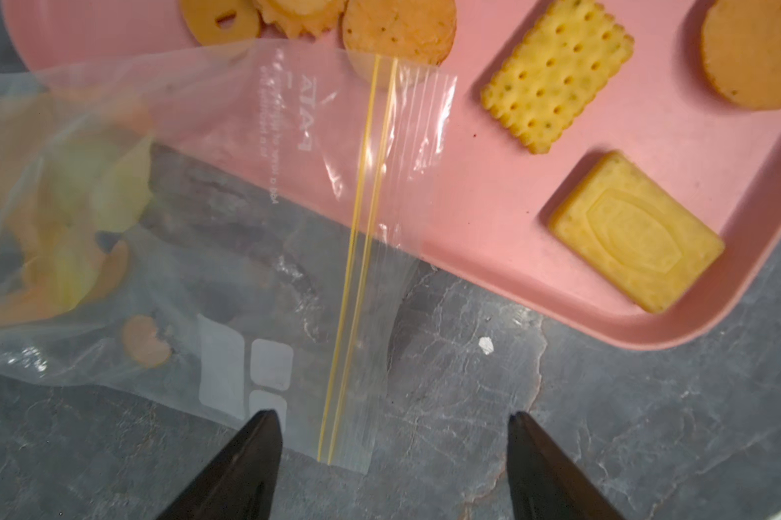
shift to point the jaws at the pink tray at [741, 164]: right by 13.2 centimetres, then up by 5.6 centimetres
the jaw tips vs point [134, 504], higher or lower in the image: higher
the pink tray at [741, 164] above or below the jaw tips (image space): above
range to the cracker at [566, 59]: 11.6 centimetres
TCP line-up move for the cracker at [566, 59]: right by 6.2 centimetres, then up by 8.9 centimetres
